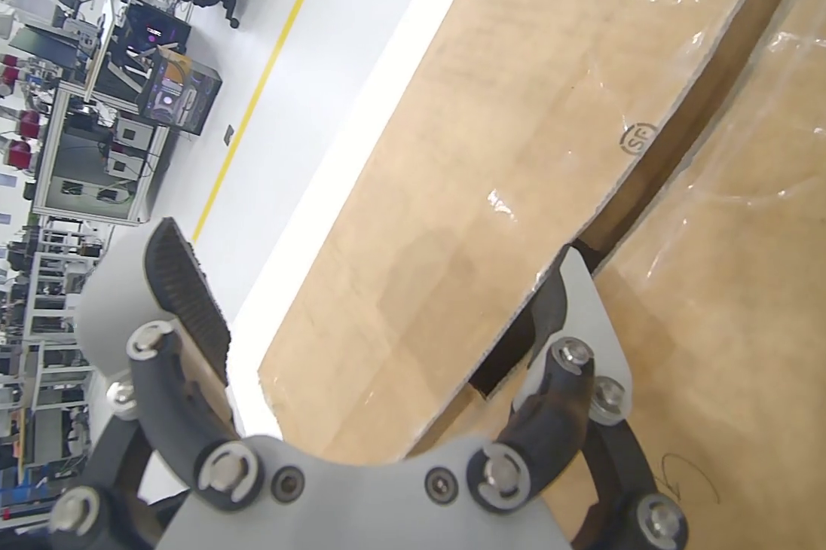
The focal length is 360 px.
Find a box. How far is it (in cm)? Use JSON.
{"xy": [182, 87], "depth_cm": 251.1}
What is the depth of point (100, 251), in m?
4.82
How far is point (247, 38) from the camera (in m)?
2.34
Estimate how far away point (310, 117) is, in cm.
167.4
